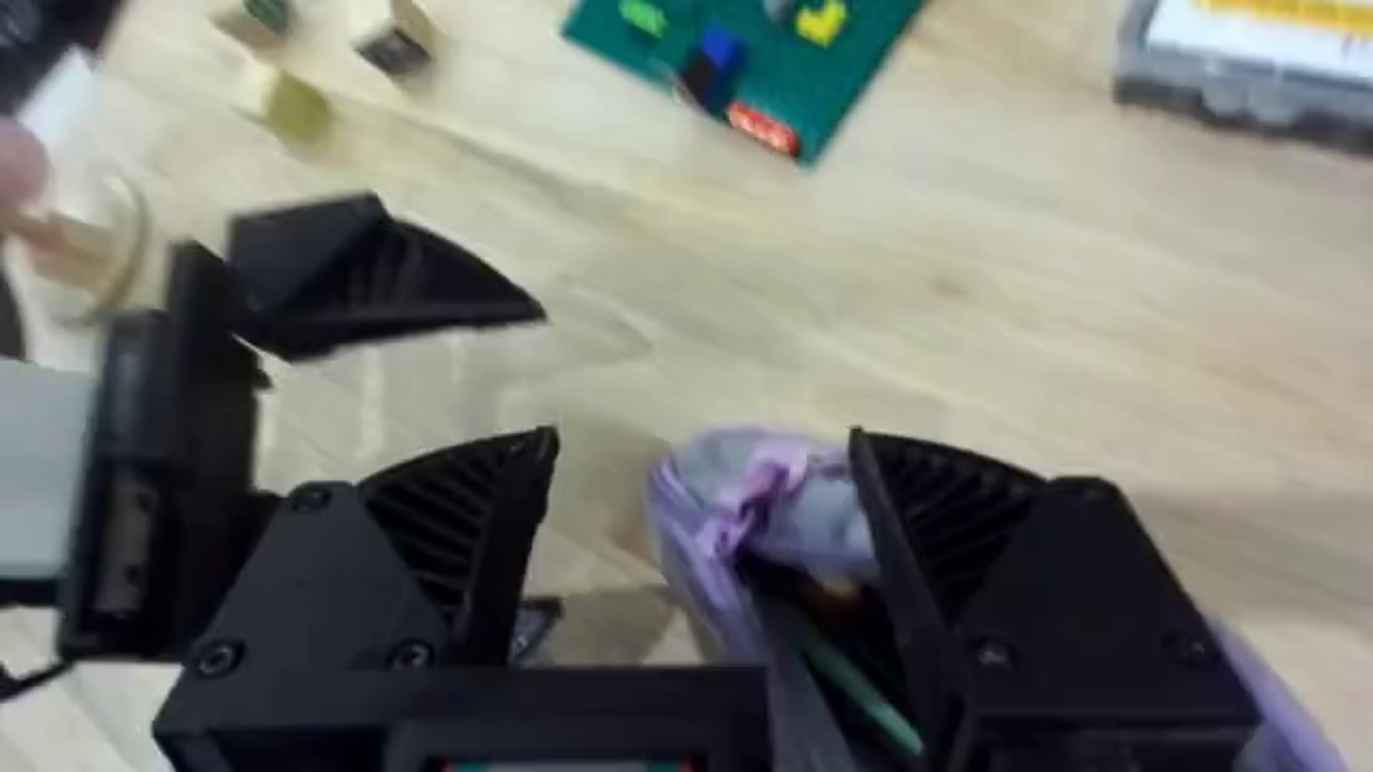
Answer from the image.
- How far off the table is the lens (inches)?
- 11.5 in
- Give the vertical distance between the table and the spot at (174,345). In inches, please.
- 5.8 in
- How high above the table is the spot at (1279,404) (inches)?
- 0.0 in
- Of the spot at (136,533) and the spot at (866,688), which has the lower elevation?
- the spot at (866,688)
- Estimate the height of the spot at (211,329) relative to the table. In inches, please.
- 5.3 in
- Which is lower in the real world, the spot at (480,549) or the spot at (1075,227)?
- the spot at (1075,227)
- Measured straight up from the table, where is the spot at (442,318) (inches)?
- 3.7 in
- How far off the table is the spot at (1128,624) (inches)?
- 7.3 in
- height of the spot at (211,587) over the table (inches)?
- 5.0 in
